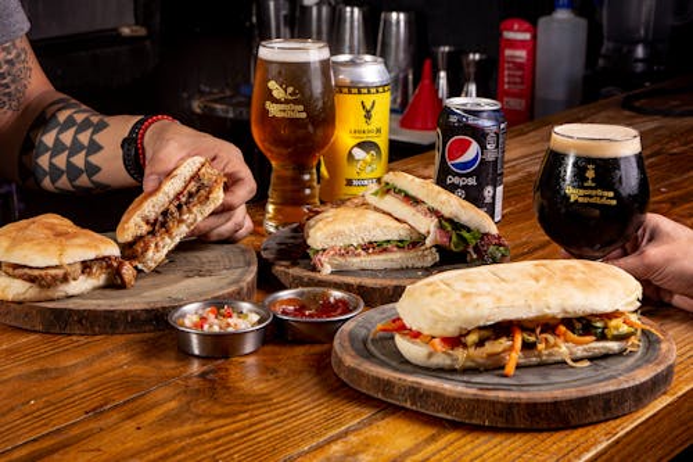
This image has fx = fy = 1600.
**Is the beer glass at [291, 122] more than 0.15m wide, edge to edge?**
No

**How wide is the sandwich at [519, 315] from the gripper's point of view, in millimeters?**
82

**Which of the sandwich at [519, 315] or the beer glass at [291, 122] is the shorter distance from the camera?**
sandwich

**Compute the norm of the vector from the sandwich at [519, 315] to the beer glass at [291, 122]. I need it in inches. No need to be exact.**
17

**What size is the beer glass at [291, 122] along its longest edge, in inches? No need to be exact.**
7

